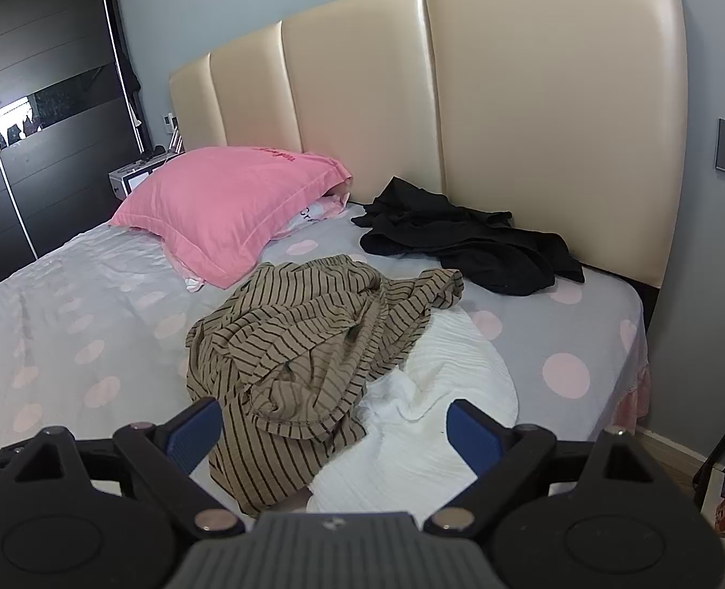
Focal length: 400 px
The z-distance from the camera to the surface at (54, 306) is 0.788 meters.
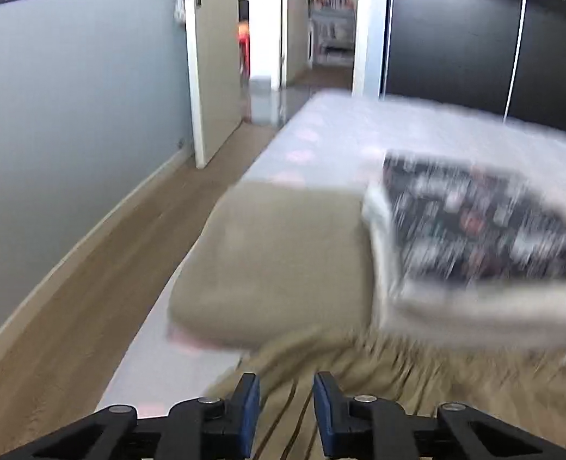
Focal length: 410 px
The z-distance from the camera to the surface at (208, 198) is 1.637 meters.
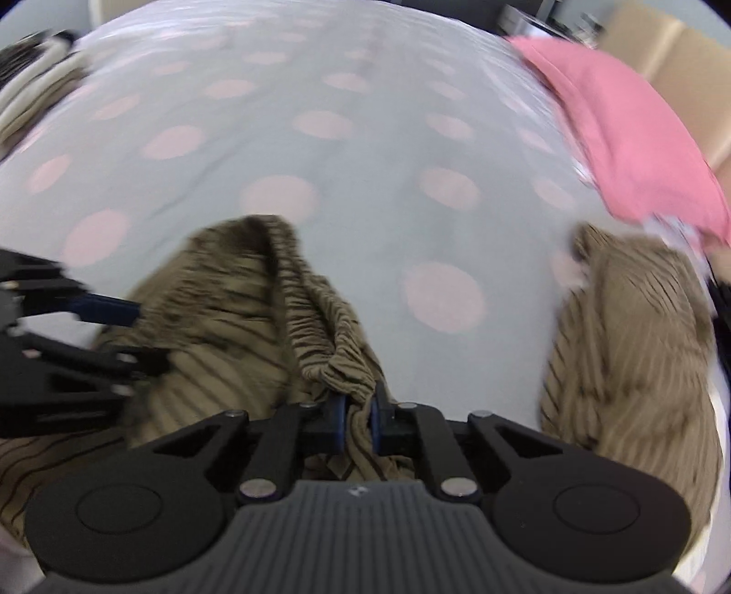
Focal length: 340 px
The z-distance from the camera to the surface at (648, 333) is 0.197 meters.
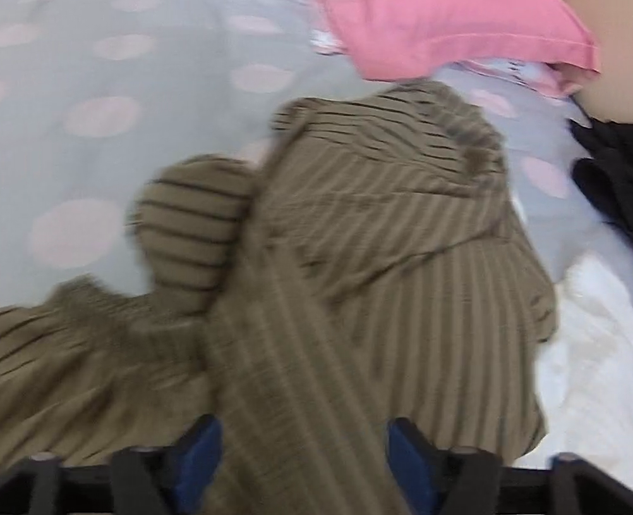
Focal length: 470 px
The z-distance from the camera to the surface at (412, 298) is 0.214 meters.
